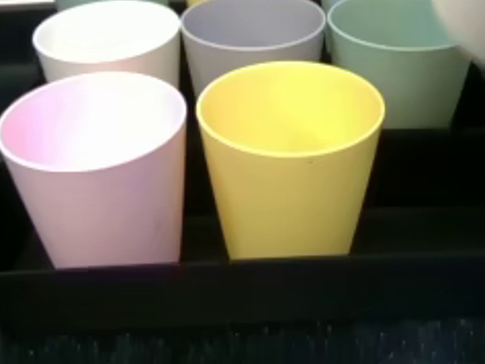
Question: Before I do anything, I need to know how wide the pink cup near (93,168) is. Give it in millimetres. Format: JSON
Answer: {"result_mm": 67}

